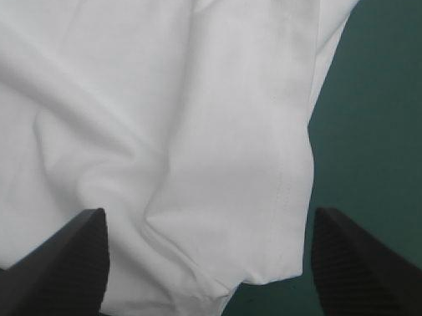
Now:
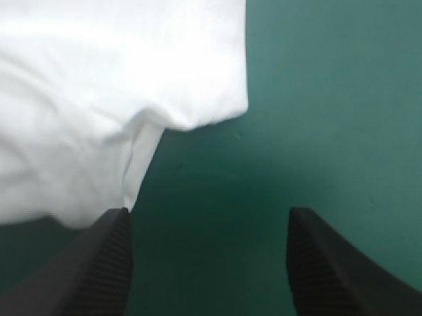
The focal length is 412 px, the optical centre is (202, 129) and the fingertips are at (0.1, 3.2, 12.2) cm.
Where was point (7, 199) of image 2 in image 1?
[150, 313]
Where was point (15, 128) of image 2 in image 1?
[170, 283]
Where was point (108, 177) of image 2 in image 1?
[212, 314]
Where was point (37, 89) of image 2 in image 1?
[184, 262]
